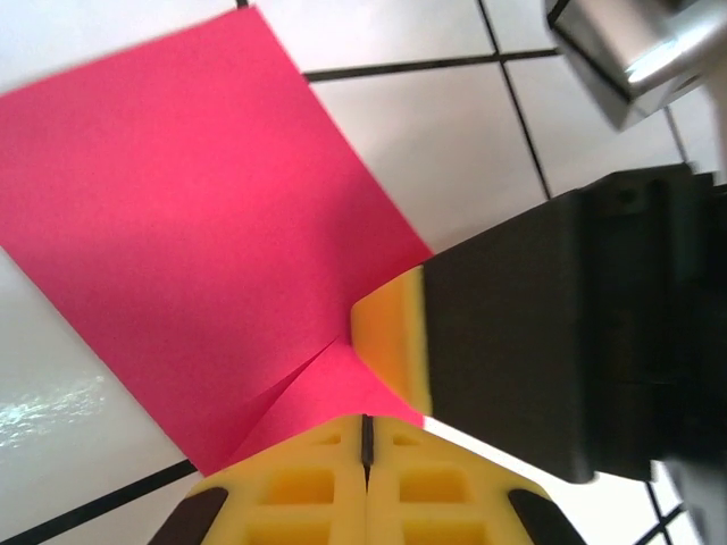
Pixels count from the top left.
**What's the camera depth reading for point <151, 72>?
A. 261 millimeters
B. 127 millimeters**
B.

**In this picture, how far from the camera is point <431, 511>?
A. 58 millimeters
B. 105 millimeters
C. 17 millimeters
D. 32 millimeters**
A.

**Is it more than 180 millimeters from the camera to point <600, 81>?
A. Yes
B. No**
B.

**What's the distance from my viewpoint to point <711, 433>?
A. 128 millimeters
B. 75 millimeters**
B.

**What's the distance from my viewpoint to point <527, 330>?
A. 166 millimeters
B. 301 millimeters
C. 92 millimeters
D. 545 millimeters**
C.

